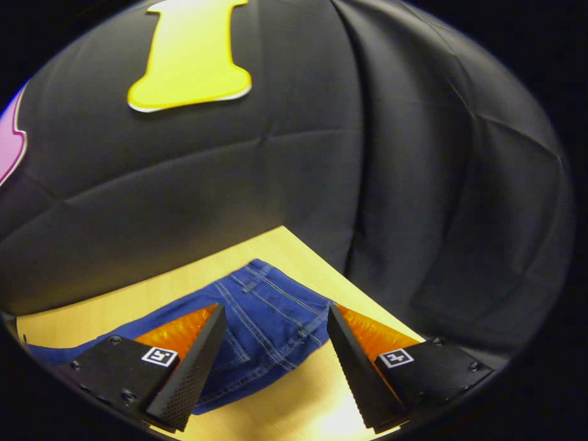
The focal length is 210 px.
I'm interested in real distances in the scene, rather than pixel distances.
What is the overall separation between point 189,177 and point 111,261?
20.5 centimetres

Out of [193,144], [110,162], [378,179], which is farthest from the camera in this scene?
[378,179]

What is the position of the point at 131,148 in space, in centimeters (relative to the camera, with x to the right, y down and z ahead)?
(-17.5, -9.3, 15.6)

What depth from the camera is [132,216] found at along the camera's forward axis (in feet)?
0.672

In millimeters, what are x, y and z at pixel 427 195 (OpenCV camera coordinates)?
(352, -73, 443)

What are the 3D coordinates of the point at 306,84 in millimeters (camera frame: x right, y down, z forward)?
(26, -242, 250)

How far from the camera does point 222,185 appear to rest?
0.885 feet

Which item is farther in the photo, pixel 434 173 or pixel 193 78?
pixel 434 173

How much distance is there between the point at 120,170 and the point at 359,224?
595 millimetres

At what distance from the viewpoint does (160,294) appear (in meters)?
0.279

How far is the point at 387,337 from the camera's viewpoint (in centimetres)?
8.3

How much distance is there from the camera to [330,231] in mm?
531

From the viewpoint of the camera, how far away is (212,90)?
0.590 ft

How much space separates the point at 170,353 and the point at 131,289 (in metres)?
0.350

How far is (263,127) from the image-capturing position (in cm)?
25.9

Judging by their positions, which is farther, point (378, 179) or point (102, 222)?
point (378, 179)

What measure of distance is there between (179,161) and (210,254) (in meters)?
0.212

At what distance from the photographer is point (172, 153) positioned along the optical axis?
196 mm

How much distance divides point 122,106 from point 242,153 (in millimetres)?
179

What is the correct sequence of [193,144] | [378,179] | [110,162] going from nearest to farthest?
[110,162] < [193,144] < [378,179]

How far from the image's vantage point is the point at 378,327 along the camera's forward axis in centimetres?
9.6

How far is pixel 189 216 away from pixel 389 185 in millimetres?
471

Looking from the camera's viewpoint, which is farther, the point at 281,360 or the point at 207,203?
the point at 207,203
